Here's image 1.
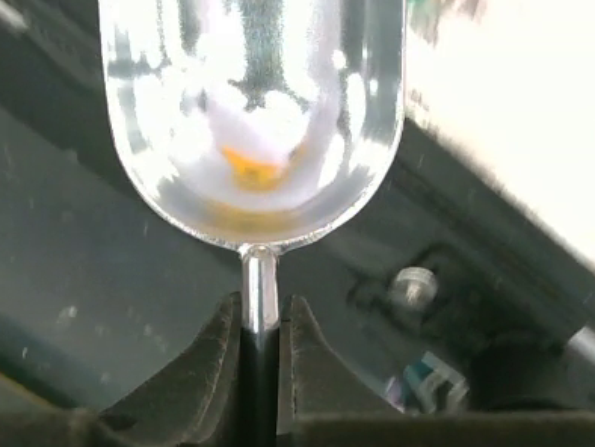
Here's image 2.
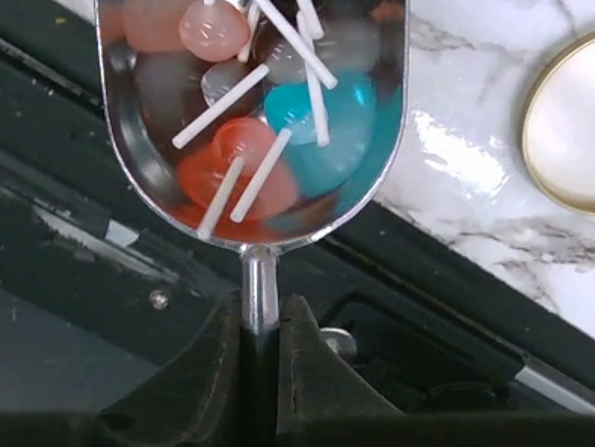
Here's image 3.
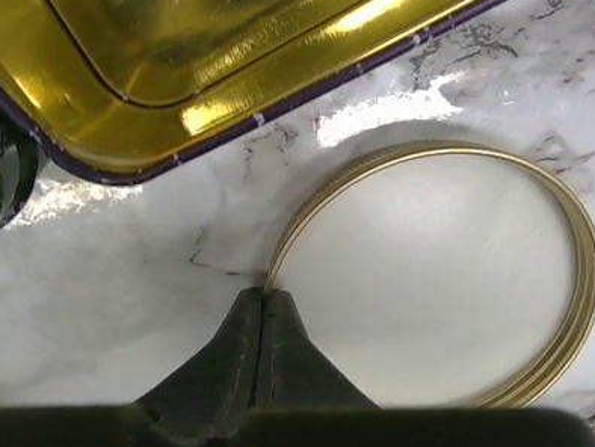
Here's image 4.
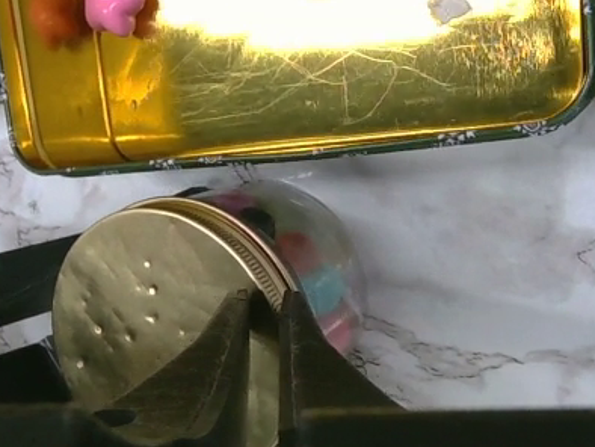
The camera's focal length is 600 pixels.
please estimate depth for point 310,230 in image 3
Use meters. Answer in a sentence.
The picture puts point 310,230 in image 3 at a depth of 0.146 meters.
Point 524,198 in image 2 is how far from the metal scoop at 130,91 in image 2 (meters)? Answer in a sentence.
As the crow flies, the metal scoop at 130,91 in image 2 to point 524,198 in image 2 is 0.219 meters.
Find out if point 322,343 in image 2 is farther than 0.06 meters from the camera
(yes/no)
yes
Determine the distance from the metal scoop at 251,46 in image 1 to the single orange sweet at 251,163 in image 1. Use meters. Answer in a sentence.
The single orange sweet at 251,163 in image 1 lies at a distance from the metal scoop at 251,46 in image 1 of about 0.022 meters.
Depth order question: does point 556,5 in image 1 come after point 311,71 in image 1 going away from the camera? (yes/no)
yes
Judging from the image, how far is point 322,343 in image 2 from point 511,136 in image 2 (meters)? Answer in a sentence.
A straight line from point 322,343 in image 2 to point 511,136 in image 2 would be 0.197 meters long.
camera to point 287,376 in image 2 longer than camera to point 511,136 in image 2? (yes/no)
no
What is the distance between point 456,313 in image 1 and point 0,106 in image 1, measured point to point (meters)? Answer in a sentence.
Measured in 3D, the distance from point 456,313 in image 1 to point 0,106 in image 1 is 0.323 meters.
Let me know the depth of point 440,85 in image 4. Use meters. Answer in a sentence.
Point 440,85 in image 4 lies at roughly 0.182 meters from the camera.
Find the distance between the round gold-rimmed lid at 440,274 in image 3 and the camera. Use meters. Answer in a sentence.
Relative to the camera, the round gold-rimmed lid at 440,274 in image 3 sits at a depth of 0.155 meters.
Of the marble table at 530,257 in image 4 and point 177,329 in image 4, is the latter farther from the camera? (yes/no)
no
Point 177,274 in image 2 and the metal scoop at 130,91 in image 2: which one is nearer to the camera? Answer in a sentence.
Between point 177,274 in image 2 and the metal scoop at 130,91 in image 2, the one more in the foreground is the metal scoop at 130,91 in image 2.
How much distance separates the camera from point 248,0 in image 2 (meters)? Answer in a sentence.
The estimated depth of point 248,0 in image 2 from the camera is 0.120 meters.
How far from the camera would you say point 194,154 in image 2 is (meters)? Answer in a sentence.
The estimated depth of point 194,154 in image 2 from the camera is 0.120 meters.
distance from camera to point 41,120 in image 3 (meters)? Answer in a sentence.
Point 41,120 in image 3 is at a depth of 0.076 meters.
